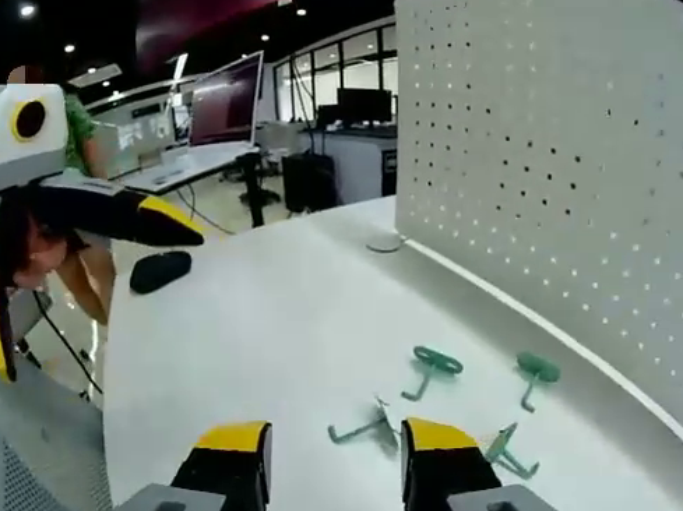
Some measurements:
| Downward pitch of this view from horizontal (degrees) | 28 |
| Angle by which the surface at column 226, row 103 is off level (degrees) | 77 |
